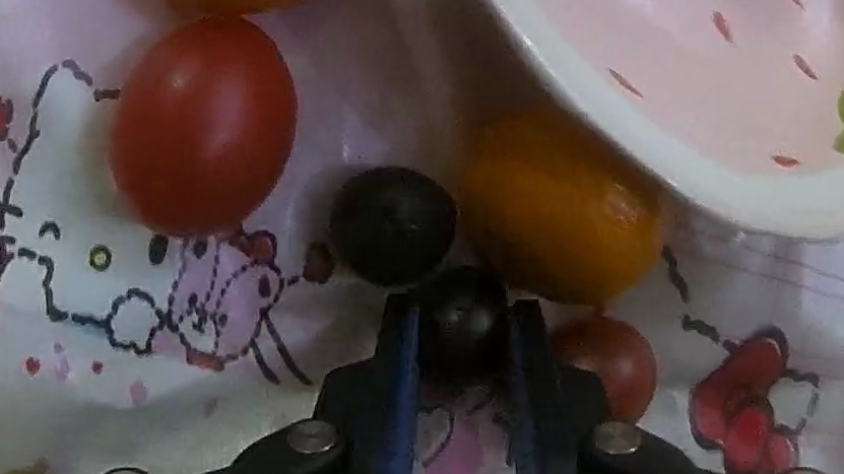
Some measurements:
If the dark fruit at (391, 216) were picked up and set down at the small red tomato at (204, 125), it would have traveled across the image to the left.
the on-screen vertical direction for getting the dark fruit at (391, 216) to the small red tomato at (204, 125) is up
